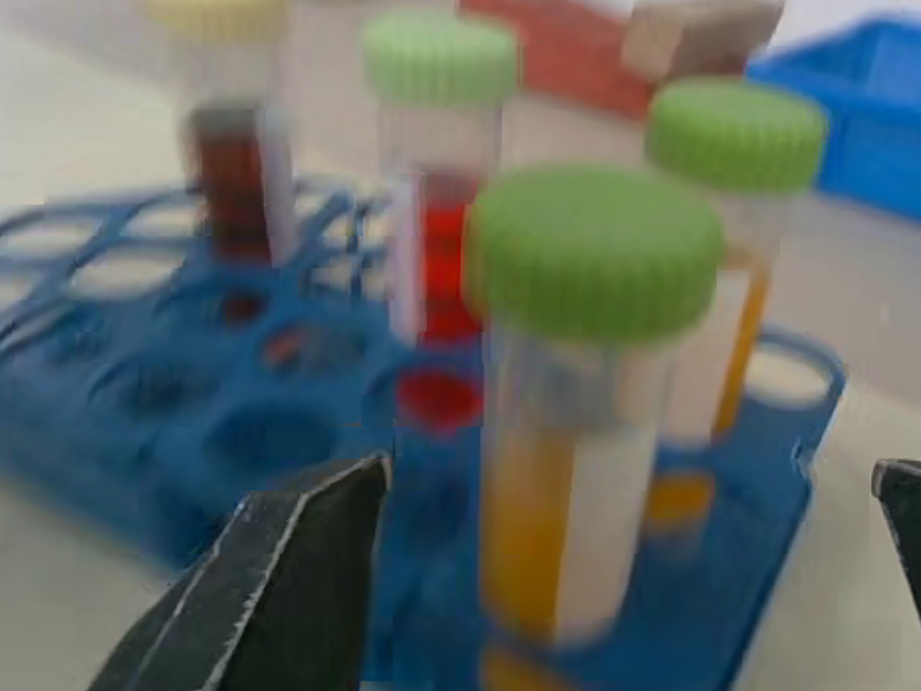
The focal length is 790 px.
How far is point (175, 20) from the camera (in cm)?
19.1
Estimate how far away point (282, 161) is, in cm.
21.6
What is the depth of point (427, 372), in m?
0.20
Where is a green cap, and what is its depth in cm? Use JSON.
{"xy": [586, 255], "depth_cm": 9.5}
